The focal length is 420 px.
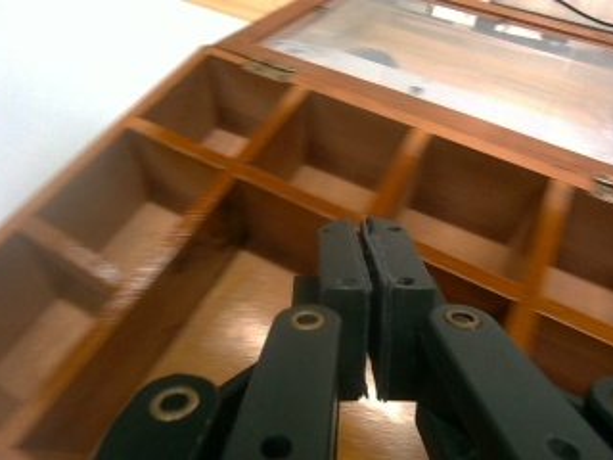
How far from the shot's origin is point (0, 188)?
248 mm

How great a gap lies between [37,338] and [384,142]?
188 millimetres

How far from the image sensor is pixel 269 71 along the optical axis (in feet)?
0.722

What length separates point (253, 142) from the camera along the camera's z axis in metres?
0.190

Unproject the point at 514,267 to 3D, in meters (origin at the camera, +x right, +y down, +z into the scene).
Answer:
(0.090, 0.016, 0.177)

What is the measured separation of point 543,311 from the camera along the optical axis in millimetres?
142

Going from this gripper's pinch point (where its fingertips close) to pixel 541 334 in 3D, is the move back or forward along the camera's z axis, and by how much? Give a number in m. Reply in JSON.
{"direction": "forward", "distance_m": 0.038}

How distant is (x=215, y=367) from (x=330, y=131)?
13.0 centimetres

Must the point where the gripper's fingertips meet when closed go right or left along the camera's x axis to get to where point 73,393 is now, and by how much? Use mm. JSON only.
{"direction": "left", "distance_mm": 91}

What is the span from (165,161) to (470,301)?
0.496 feet

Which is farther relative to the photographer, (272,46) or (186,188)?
(272,46)

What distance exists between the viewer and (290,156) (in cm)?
22.2

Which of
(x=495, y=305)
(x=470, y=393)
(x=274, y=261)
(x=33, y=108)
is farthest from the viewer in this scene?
(x=33, y=108)

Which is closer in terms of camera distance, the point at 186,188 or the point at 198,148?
the point at 198,148

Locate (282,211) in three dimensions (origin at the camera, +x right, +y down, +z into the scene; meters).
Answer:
(-0.010, -0.008, 0.180)

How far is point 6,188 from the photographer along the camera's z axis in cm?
24.8

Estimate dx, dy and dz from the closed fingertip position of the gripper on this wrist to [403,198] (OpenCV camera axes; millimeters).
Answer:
(34, -22, 86)

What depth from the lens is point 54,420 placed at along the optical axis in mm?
139

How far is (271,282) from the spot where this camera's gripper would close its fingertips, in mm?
100

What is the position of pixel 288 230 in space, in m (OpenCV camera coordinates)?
(-0.008, 0.000, 0.191)

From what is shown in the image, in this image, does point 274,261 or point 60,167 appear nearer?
point 274,261

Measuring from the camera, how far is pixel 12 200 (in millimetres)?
244

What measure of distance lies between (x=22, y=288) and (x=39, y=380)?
4.1 centimetres

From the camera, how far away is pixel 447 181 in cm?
20.4

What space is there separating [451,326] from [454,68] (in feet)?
0.849

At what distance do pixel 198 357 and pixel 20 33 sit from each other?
1.010 feet

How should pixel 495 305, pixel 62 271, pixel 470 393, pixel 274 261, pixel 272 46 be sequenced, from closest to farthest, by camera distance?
1. pixel 470 393
2. pixel 495 305
3. pixel 62 271
4. pixel 274 261
5. pixel 272 46
